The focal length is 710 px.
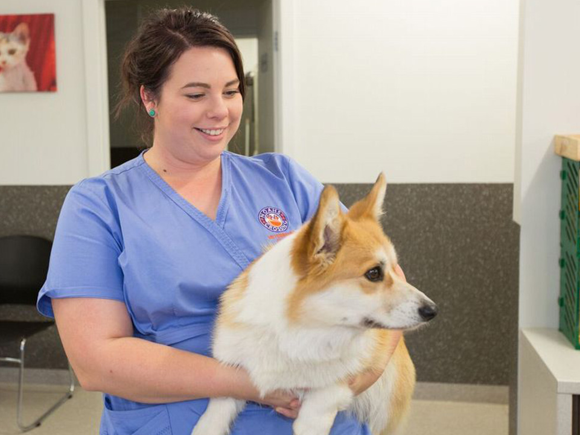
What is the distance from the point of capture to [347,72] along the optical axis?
3.83 meters

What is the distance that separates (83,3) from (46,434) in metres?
2.32

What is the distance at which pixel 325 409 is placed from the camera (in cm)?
133

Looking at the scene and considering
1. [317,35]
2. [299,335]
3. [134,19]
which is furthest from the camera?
[134,19]

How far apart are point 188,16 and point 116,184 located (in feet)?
1.19

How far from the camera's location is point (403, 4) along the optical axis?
3.75 metres

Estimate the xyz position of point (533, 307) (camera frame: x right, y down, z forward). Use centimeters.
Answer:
(75, 28, 220)

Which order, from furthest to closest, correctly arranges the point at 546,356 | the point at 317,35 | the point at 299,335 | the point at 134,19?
the point at 134,19 > the point at 317,35 > the point at 546,356 > the point at 299,335

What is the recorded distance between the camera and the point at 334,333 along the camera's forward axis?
131 centimetres

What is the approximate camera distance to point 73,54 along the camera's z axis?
401 centimetres

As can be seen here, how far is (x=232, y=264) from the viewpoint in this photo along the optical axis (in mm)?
1423

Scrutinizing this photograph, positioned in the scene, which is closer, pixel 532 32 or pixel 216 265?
pixel 216 265

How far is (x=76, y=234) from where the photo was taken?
1.31 m

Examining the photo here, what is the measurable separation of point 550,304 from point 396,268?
40.5 inches

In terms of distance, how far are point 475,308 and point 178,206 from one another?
2.82m

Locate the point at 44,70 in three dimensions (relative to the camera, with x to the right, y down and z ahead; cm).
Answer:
(-139, -83, 402)

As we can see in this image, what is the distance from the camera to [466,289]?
3.89 meters

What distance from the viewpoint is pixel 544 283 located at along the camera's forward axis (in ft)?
7.16

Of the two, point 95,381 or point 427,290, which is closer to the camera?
point 95,381

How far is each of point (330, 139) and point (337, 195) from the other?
2.71m

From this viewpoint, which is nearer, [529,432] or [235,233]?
[235,233]

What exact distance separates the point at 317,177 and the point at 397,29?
35.0 inches

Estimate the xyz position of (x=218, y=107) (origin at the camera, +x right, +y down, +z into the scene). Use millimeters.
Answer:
(-136, -210, 1351)
